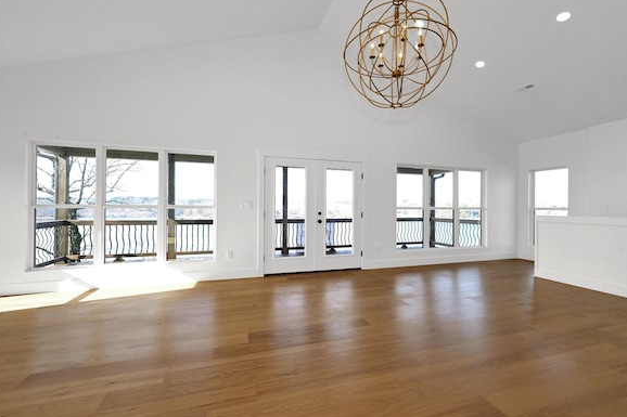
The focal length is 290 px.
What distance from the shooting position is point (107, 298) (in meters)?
3.76

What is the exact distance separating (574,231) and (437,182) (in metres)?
2.49

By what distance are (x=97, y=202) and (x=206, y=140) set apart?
1.78 m

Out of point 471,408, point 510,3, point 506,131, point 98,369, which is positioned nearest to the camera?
point 471,408

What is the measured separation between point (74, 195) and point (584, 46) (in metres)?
7.49

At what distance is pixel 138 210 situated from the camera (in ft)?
14.7

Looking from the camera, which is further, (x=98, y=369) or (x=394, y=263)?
(x=394, y=263)

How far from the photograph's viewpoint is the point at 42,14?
3174 mm

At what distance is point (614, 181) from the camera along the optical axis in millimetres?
5072

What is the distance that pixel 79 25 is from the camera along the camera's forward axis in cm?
347

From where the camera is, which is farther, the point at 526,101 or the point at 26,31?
the point at 526,101

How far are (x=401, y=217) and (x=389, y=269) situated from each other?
1.14 m

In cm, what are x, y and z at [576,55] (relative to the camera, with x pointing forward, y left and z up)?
(406, -381, 221)

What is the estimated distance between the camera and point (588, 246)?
13.4 feet

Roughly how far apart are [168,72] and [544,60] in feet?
18.8

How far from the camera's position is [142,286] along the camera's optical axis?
4.32 m

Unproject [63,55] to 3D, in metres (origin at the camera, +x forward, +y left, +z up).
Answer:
(3.97, 3.33, 2.04)

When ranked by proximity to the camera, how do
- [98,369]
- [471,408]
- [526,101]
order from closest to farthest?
1. [471,408]
2. [98,369]
3. [526,101]

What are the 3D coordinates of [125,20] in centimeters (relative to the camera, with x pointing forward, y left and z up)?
(360, 228, 230)

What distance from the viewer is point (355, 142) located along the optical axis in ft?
17.8

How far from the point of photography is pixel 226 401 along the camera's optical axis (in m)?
1.73

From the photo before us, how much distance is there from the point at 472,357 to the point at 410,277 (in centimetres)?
262

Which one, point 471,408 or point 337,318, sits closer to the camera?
point 471,408
